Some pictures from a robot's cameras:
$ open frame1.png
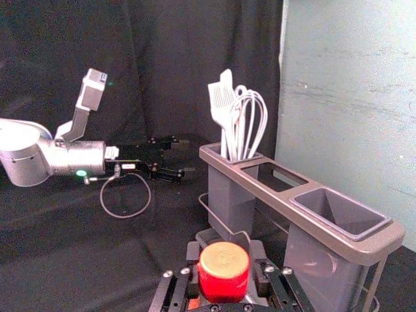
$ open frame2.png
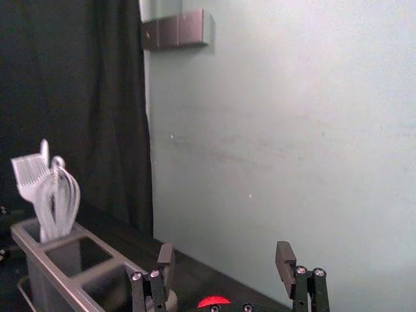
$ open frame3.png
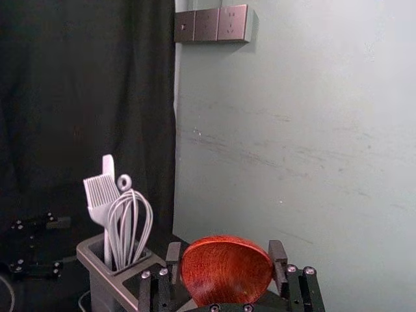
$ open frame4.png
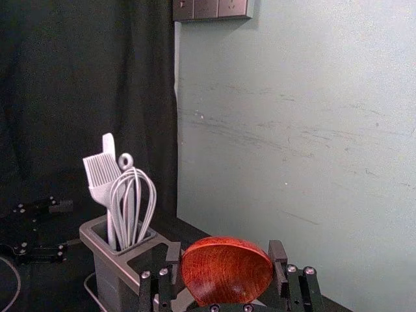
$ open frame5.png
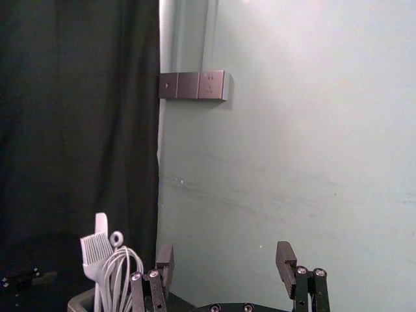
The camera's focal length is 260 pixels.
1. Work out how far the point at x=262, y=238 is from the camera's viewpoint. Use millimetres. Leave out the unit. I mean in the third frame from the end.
813
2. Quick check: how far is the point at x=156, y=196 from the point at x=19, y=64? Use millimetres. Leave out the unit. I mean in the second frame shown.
611
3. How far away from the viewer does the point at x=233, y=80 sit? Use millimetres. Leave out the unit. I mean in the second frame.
733
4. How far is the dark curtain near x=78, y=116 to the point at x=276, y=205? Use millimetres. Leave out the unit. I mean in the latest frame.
660
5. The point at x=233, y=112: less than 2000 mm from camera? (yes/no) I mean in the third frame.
yes
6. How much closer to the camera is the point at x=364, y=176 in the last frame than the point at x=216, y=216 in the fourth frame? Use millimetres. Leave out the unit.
317
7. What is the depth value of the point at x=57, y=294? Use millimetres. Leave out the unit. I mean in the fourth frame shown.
376
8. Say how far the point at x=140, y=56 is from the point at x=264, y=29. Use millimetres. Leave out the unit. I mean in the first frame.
422
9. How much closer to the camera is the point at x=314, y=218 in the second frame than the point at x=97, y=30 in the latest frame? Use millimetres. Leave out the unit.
103
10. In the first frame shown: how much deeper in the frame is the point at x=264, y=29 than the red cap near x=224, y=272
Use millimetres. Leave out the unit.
733
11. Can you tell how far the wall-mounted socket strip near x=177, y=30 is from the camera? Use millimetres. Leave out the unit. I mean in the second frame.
763
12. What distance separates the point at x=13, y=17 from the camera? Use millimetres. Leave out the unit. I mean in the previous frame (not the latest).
600
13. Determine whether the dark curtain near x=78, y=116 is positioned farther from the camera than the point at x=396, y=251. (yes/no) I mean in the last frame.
yes
